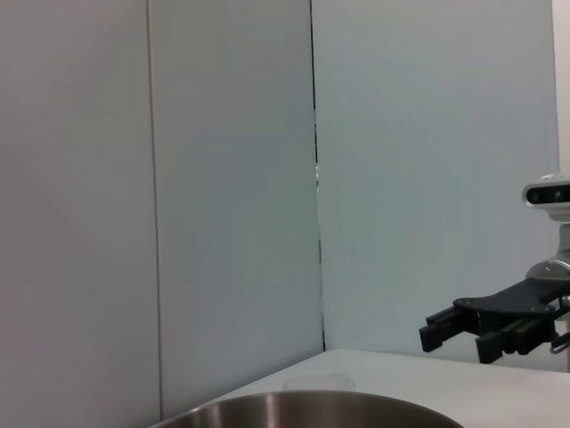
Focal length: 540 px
Query: Which one's nearer, the point at 188,349 or the point at 69,119?
Result: The point at 69,119.
Query: dist the point at 85,82 to the point at 188,349? [mm]
Result: 350 mm.
Query: Does the camera see the point at 124,15 from a shorter distance than the point at 466,366? (Y/N)
Result: Y.
